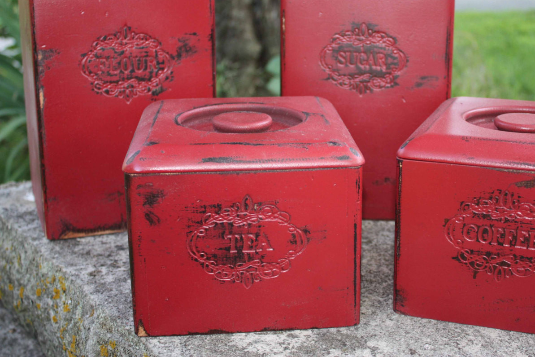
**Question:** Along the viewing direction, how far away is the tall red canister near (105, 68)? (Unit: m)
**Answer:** 0.84 m.

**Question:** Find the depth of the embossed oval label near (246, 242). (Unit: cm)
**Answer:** 71 cm.

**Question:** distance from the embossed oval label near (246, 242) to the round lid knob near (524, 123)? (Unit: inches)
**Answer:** 9 in.

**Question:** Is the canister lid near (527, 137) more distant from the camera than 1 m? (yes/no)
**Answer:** No.

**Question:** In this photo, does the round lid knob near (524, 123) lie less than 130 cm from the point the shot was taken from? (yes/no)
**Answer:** Yes.

